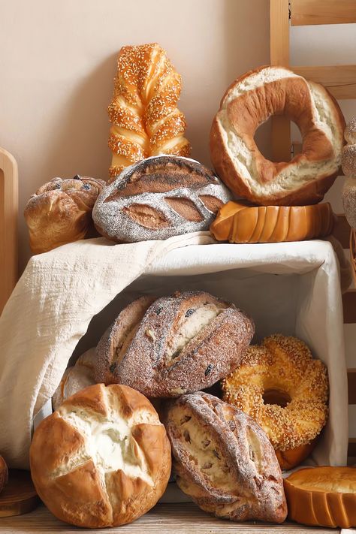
What would you say the width of the puffy bread ring at (x=257, y=111) is? 0.21 m
What's the camera's distance to the flour dusted loaf at (x=173, y=344)? 1.36 m
Depth reading at the puffy bread ring at (x=257, y=111)? 1.54 m
I'd like the real length of the flour dusted loaf at (x=173, y=344), please. 0.22 m
